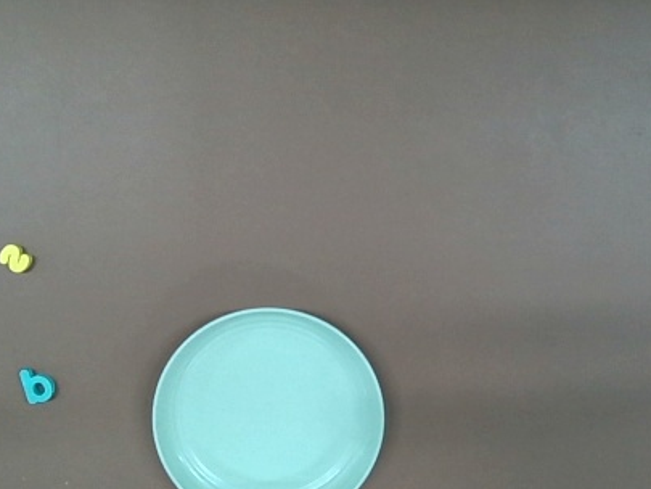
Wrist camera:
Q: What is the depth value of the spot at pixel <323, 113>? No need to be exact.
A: 53 cm
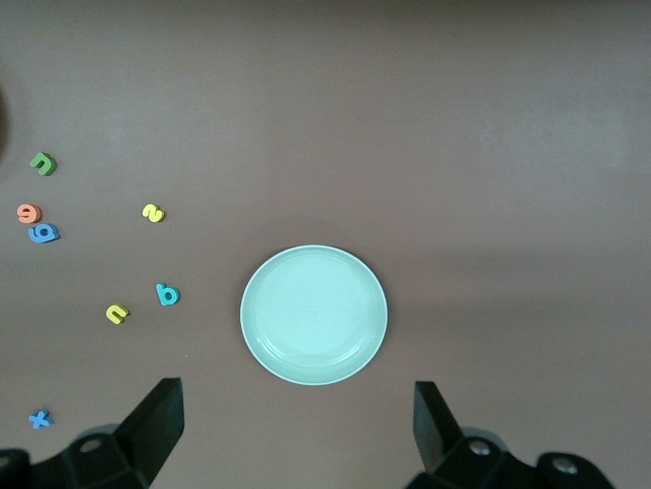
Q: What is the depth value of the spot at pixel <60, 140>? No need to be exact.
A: 52 cm
